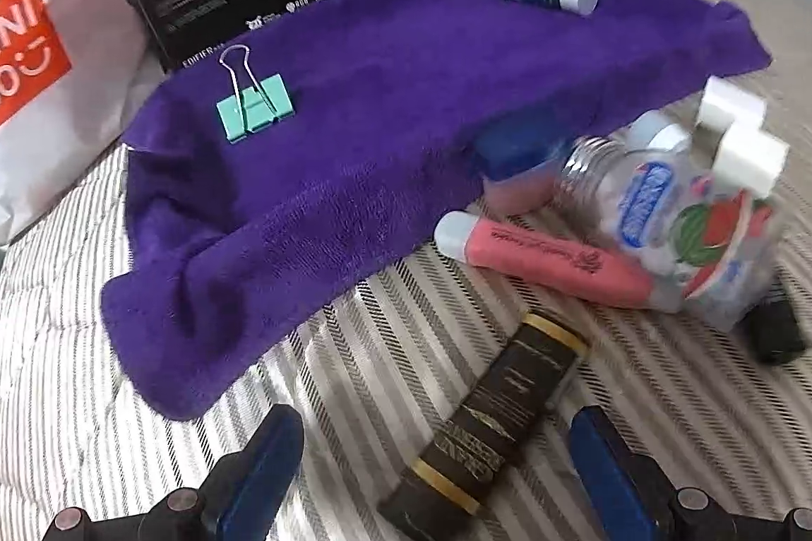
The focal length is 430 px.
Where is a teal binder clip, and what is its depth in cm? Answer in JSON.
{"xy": [254, 104], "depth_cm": 21.4}
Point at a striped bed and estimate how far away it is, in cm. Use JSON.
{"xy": [762, 443], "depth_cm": 10.3}
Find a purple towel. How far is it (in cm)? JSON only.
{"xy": [374, 111], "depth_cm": 20.9}
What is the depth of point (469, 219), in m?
0.153
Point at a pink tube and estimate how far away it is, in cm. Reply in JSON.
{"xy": [551, 260], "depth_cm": 14.0}
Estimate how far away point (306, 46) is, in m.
0.255
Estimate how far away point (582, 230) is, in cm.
15.4
